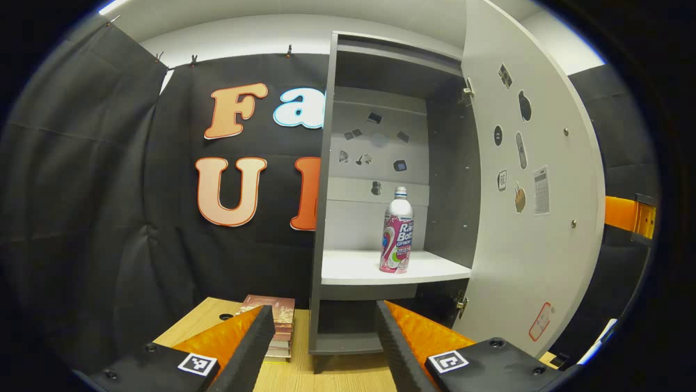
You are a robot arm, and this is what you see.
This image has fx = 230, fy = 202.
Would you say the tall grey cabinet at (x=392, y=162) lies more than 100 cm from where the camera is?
No.
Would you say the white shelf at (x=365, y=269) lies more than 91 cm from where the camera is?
No.
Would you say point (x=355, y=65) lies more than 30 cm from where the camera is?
Yes.
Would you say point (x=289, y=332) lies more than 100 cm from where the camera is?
No.
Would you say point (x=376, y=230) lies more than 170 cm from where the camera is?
No.
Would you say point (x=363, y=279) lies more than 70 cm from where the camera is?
No.
